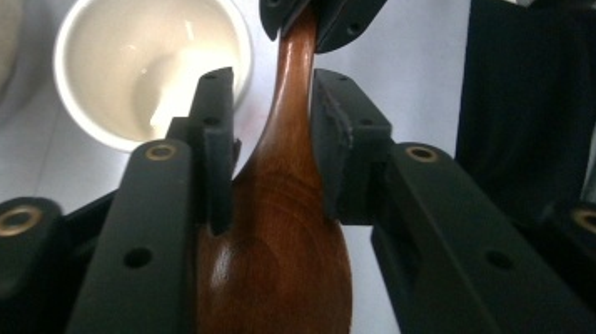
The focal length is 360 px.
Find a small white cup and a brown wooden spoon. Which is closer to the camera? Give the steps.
Small white cup: pixel (154, 29), depth ≈ 13.9 cm
Brown wooden spoon: pixel (272, 264), depth ≈ 8.2 cm
Depths: 8.2 < 13.9
Closer: brown wooden spoon
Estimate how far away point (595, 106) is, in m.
0.249
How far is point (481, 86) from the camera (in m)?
0.267
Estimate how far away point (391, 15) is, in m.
0.194
